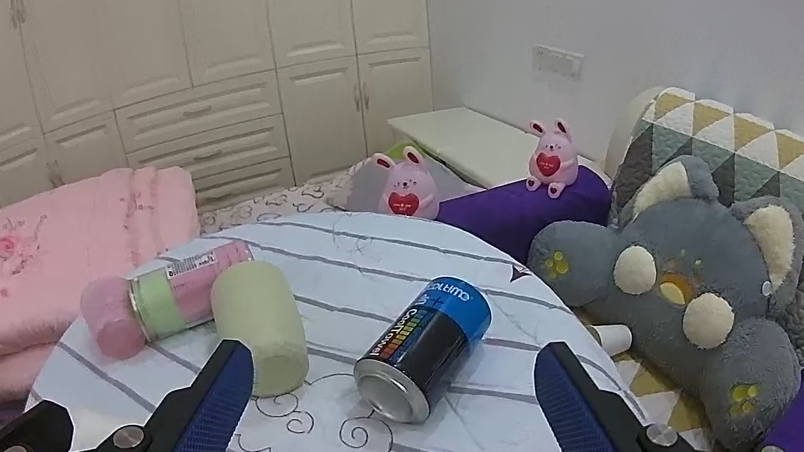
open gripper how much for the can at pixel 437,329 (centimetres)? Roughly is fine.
My estimate is 5 cm.

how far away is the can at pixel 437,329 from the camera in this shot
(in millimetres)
I'd say 314 mm.

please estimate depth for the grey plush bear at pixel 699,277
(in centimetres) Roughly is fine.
Roughly 61 cm from the viewpoint.

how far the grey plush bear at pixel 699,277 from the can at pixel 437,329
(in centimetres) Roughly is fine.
It's about 57 cm.

